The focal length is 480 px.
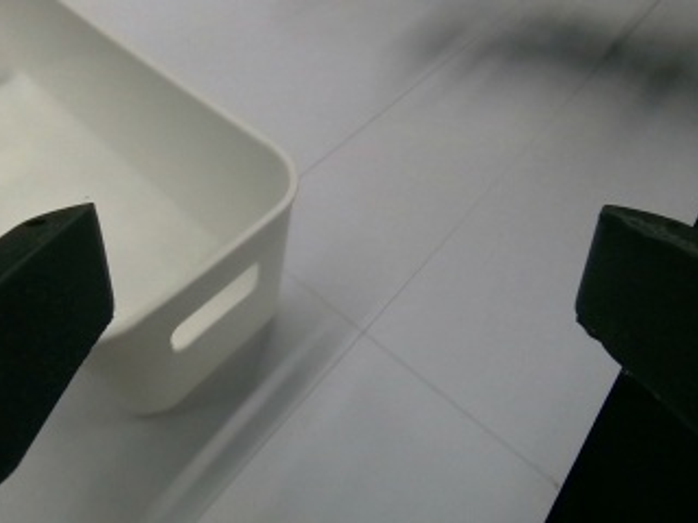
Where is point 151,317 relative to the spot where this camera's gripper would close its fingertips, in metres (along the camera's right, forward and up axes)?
(-0.052, 0.021, -0.020)

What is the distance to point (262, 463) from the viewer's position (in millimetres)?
196

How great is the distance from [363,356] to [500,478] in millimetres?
78

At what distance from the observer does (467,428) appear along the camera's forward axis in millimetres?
217

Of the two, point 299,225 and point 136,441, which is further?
point 299,225

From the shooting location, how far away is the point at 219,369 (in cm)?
21.5

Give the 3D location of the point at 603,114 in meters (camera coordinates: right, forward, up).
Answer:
(0.186, 0.362, 0.109)

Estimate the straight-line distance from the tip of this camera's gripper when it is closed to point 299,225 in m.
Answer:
0.163

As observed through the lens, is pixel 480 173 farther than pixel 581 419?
Yes

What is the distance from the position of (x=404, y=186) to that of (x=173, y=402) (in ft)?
0.598

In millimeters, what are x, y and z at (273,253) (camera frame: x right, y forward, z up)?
(-28, 173, 3)

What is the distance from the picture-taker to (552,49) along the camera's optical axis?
0.404m

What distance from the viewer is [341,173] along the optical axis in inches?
11.63

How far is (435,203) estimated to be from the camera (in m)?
0.291

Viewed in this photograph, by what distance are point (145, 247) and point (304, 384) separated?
0.112 m

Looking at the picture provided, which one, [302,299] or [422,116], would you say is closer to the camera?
[302,299]

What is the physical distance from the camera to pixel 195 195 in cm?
23.8

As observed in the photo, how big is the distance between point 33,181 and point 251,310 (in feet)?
0.555

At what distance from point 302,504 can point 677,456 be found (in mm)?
180

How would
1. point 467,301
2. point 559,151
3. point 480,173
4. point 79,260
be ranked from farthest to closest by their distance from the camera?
1. point 559,151
2. point 480,173
3. point 467,301
4. point 79,260

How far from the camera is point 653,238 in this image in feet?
0.252

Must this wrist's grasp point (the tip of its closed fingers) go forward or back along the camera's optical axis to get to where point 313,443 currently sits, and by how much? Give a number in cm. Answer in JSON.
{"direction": "forward", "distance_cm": 9.5}

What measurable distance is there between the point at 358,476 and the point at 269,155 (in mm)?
136

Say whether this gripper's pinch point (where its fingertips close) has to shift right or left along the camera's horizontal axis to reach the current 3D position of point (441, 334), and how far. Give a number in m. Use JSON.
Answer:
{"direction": "right", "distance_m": 0.049}

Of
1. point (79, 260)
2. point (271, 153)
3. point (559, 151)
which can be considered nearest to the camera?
point (79, 260)

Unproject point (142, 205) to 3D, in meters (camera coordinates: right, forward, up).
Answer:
(-0.116, 0.258, 0.031)

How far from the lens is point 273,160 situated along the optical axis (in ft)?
0.557
